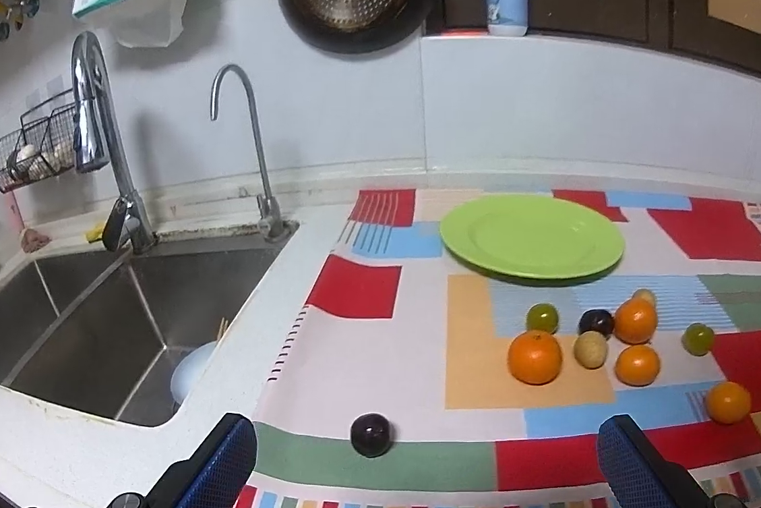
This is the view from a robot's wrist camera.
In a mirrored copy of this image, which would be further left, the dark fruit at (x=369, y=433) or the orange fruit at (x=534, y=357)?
the orange fruit
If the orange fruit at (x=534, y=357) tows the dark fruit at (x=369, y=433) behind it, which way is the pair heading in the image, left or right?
right
